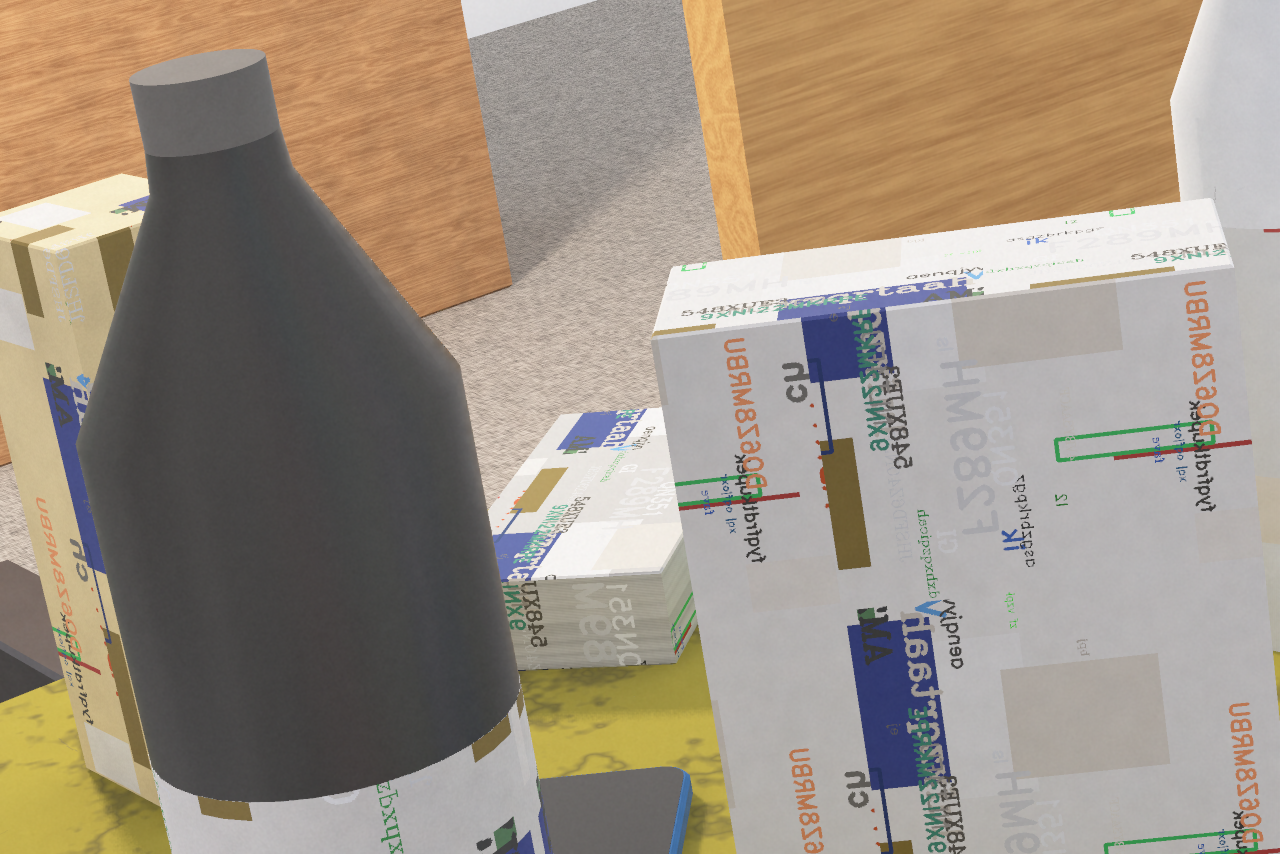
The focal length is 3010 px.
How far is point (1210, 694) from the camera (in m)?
0.783
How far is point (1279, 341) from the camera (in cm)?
97.4
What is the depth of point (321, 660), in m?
0.652
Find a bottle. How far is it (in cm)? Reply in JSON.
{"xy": [295, 515], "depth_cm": 64.2}
